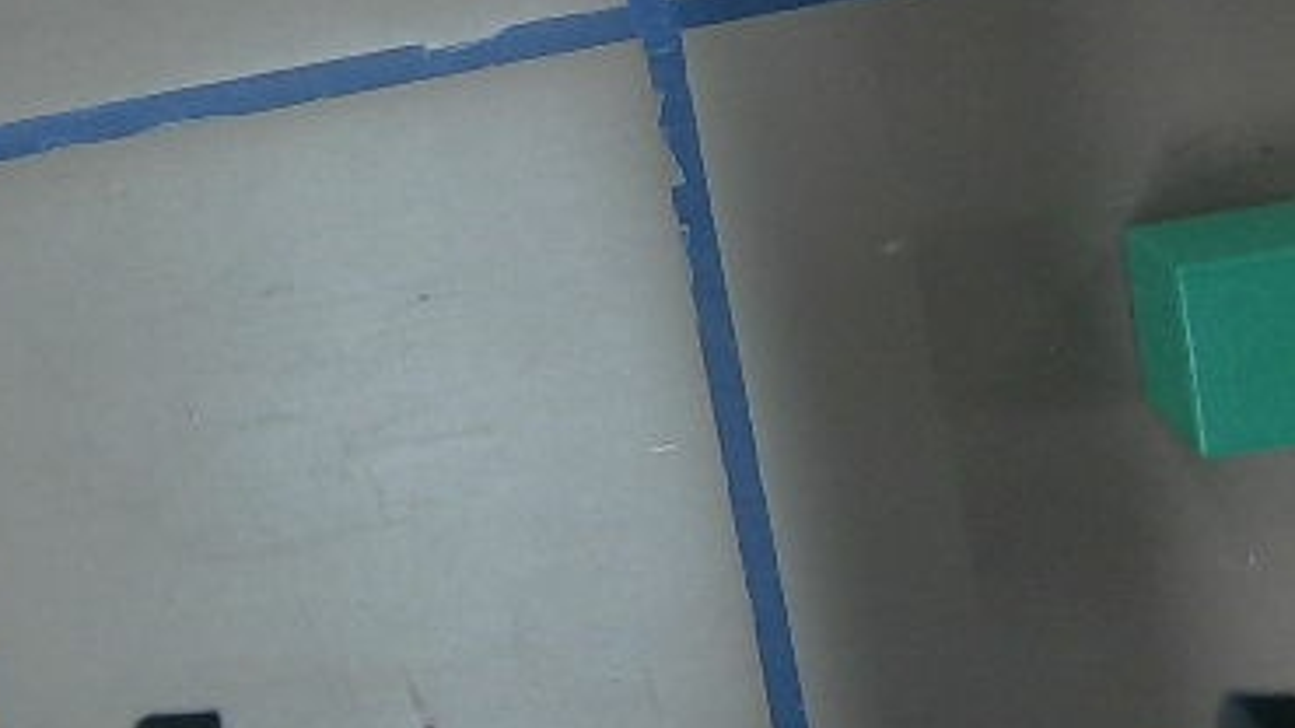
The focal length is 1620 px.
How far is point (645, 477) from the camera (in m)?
0.456
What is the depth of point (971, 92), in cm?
43.3
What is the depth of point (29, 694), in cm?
47.7
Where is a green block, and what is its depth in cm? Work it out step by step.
Location: (1261, 306)
Edges: (1248, 211), (1282, 446)
Size in the image = √((1282 − 1248)² + (446 − 211)²) = 237 px
Real size ≈ 6.1 cm
Distance = focal length × real size / size in the image = 1620 × 6.1 / 237 = 41.7 cm
